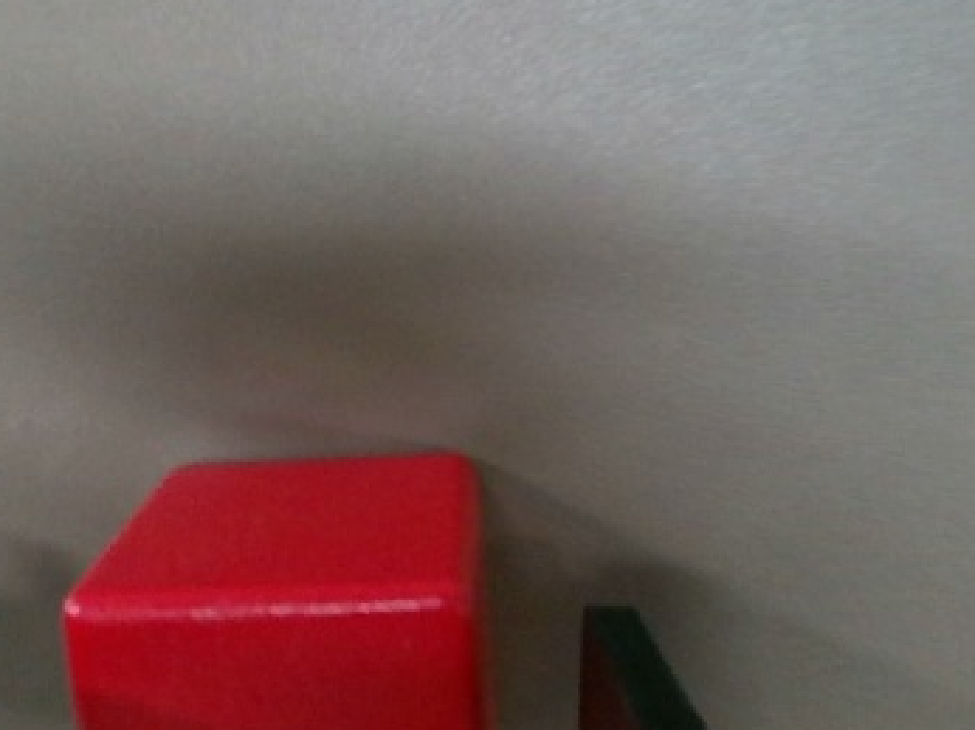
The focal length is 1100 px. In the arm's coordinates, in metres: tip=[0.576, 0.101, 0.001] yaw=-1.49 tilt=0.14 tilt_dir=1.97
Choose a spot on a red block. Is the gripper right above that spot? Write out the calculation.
Red block: at (286, 672)
Spot straight below the gripper: (264, 631)
Offset right in the image: about 0.010 m
Offset up in the image: about 0.014 m (measured in the arm's xy plane; from this camera angle, the point appears below the landing spot)
Image right, in the arm's axes = (cos(yaw), sin(yaw)) = (cos(-1.49), sin(-1.49)) = (0.081, -0.997)
Image up, in the arm's axes = (-sin(yaw), cos(yaw)) = (0.997, 0.081)
Move = offset right * image right + offset up * image up = 0.010 * (0.081, -0.997) + 0.014 * (0.997, 0.081) = (0.015, -0.009) m
New position = tip + move = (0.576, 0.101) + (0.015, -0.009) = (0.591, 0.092) m
Length of the move = sqrt(0.015^2 + (-0.009)^2) = 0.017 m
Lined up (within 0.02 m)? 0.017 < 0.02, so yes
